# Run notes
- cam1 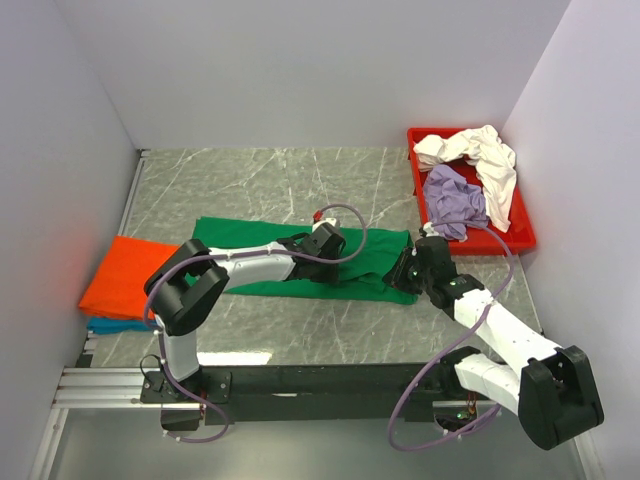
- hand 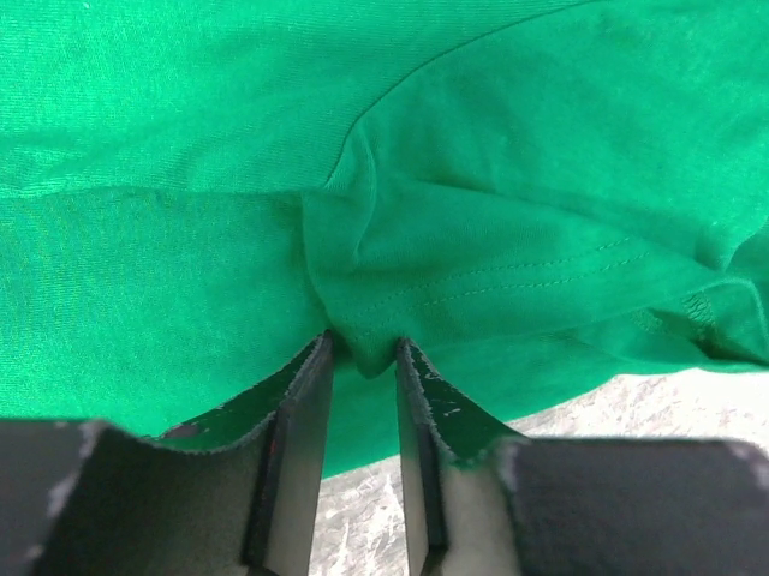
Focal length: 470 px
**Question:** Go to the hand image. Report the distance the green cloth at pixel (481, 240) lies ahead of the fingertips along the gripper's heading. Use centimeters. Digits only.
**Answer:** 2.3

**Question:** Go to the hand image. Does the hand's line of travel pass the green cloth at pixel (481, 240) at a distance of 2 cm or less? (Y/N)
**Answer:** N.

